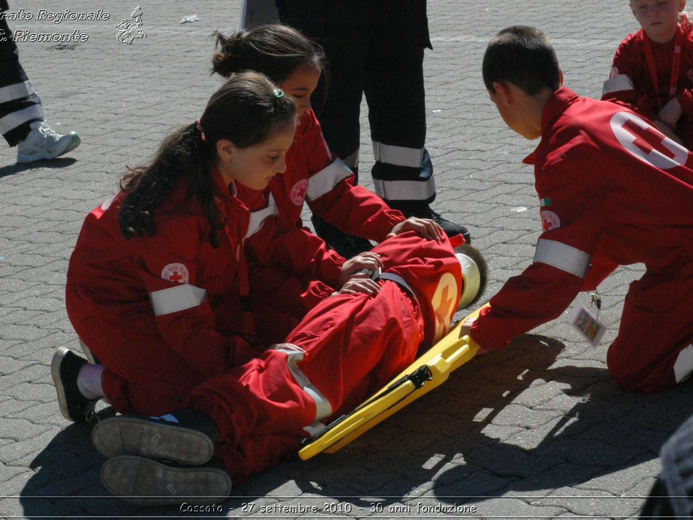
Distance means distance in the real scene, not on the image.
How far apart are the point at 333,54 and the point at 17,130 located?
4.92 m

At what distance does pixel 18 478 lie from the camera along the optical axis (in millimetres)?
5373

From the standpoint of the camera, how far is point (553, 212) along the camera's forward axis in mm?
5354

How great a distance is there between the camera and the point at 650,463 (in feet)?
15.7

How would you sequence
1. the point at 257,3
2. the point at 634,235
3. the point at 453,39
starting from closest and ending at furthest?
the point at 634,235, the point at 257,3, the point at 453,39

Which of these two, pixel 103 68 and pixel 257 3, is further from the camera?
pixel 103 68

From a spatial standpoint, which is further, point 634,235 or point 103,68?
point 103,68

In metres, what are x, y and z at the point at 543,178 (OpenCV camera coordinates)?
(0.60, -0.25, 5.41)

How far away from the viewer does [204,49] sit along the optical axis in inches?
690

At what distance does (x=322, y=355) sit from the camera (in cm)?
523

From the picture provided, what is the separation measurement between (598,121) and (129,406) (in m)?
1.73

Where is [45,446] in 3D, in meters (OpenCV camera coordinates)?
(-0.97, 0.60, 5.73)

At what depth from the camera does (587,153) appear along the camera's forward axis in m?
5.32

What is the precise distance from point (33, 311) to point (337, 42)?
5.86ft

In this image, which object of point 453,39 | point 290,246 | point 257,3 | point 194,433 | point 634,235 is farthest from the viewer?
point 453,39

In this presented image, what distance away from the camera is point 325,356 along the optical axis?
5234mm

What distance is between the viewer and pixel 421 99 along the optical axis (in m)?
8.29

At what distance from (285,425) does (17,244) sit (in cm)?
472

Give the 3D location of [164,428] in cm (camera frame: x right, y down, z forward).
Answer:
(-47, 44, 462)

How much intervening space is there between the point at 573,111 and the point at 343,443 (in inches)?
51.8

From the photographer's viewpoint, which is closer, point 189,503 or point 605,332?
point 189,503

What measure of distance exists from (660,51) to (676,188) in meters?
3.44

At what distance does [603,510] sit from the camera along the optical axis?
4397mm
